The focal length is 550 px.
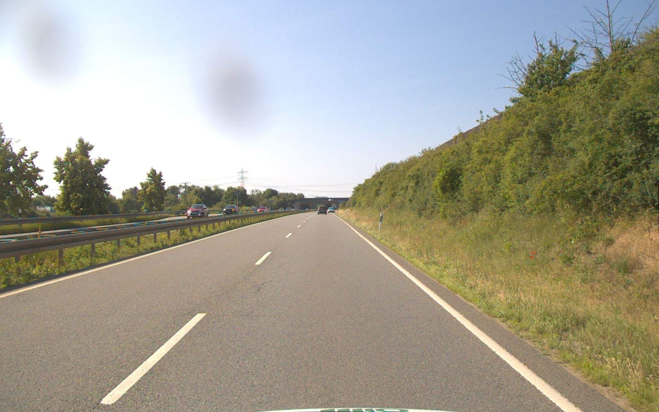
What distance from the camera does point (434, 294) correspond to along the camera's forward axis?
9.44 meters

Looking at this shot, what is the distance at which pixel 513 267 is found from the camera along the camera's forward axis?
45.1 ft

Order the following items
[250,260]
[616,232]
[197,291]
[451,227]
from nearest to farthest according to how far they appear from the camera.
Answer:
[197,291] < [616,232] < [250,260] < [451,227]

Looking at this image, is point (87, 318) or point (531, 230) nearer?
point (87, 318)

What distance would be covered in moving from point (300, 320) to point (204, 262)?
323 inches

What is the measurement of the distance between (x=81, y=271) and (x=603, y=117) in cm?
1283

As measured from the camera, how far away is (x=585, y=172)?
14.5m

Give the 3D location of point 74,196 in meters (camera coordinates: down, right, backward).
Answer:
(-0.49, -23.82, -50.73)

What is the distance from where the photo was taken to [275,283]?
10.6 m

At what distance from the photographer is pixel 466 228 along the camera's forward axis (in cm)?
2219

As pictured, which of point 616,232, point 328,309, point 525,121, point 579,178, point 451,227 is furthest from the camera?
point 451,227

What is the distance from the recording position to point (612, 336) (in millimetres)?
5918

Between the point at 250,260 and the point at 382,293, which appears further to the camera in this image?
the point at 250,260

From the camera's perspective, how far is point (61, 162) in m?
51.6

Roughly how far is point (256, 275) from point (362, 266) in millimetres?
3023

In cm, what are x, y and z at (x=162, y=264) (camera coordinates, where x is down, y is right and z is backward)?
(151, -442, -1419)

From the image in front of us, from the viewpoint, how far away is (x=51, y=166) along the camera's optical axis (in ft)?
165

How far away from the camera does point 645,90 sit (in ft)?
40.6

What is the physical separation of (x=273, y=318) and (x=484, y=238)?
42.8ft

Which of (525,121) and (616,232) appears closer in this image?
(616,232)

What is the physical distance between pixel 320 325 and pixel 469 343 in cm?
186

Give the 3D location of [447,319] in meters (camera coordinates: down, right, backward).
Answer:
(1.49, 1.51, -7.43)

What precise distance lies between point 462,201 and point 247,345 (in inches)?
844
